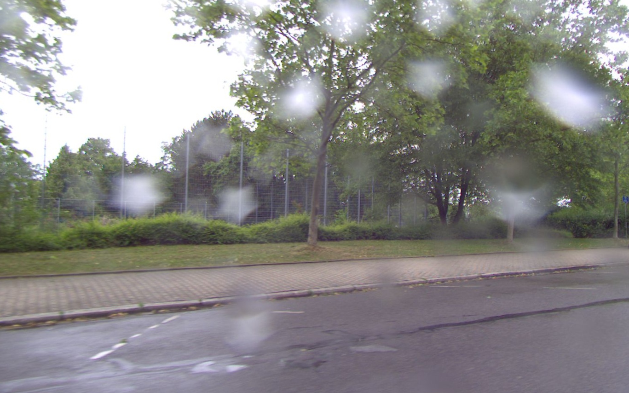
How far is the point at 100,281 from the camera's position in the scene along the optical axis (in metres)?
8.62

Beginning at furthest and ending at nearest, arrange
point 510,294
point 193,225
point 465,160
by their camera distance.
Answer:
point 465,160, point 193,225, point 510,294

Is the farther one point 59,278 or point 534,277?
point 534,277

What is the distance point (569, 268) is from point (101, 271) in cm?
1238

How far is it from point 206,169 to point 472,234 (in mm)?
31921

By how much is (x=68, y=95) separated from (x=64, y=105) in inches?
11.6

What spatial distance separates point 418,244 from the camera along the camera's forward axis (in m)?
17.2

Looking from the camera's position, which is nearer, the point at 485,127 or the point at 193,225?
the point at 193,225

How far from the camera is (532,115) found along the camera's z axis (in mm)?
17905

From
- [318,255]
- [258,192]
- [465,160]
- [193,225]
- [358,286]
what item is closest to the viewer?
[358,286]

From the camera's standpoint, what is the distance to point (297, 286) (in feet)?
29.4

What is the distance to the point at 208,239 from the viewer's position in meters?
15.3

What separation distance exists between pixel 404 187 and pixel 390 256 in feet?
26.5

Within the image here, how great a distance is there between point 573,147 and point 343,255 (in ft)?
58.4

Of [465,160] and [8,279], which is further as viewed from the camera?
[465,160]

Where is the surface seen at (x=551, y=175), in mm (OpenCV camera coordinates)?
(13226, -1148, 25051)

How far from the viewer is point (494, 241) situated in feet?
62.9

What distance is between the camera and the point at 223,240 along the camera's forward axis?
50.2 ft

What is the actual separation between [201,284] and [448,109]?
15.0m

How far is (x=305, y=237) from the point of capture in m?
17.5

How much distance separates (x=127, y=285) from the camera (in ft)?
27.6

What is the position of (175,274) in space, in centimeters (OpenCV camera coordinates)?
(-294, 159, 962)

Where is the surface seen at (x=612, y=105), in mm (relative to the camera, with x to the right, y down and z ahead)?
(12068, -3547, 18130)
